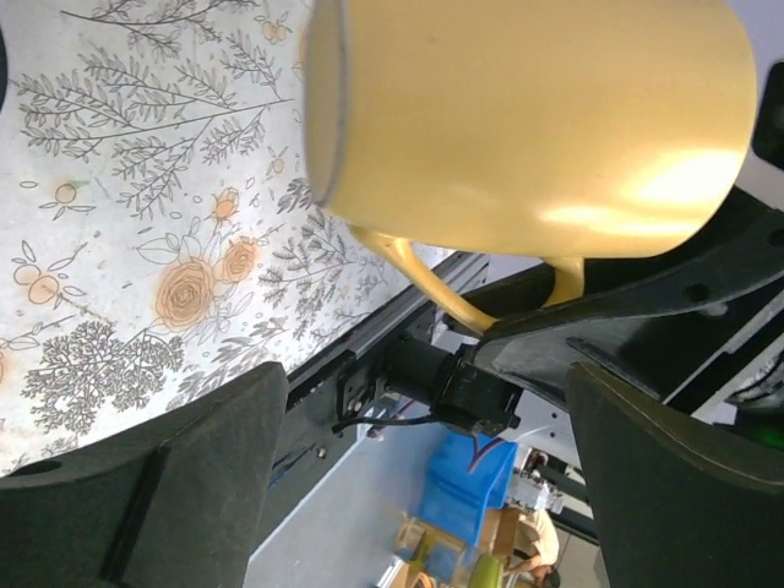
Query: A tool is carried from the yellow mug at (529, 128) straight over to the mug handle at (388, 245). Does it head right or left in the picture?
Result: left
Query: Where should a text box go to avoid covering the yellow mug at (529, 128), right or left?
Result: left
